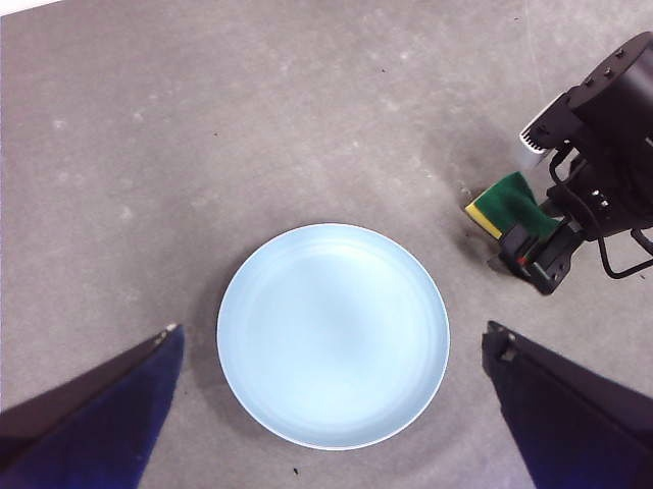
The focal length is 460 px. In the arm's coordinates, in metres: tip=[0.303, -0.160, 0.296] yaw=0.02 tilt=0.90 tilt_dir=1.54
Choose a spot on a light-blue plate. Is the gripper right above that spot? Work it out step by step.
Light-blue plate: pixel (304, 320)
Where the gripper would land: (314, 458)
Offset right in the image ≈ -0.011 m
Offset up in the image ≈ 0.114 m
Image right, in the arm's axes = (cos(yaw), sin(yaw)) = (cos(0.02), sin(0.02)) = (1.000, 0.020)
Image up, in the arm's axes = (-sin(yaw), cos(yaw)) = (-0.020, 1.000)
Move = offset right * image right + offset up * image up = -0.011 * (1.000, 0.020) + 0.114 * (-0.020, 1.000) = (-0.013, 0.114) m
Goal = tip + move = (0.303, -0.160) + (-0.013, 0.114) = (0.290, -0.046) m
Length of the move = sqrt((-0.013)^2 + 0.114^2) = 0.115 m
Lined up (within 0.02 m)? 0.115 >= 0.02, so no
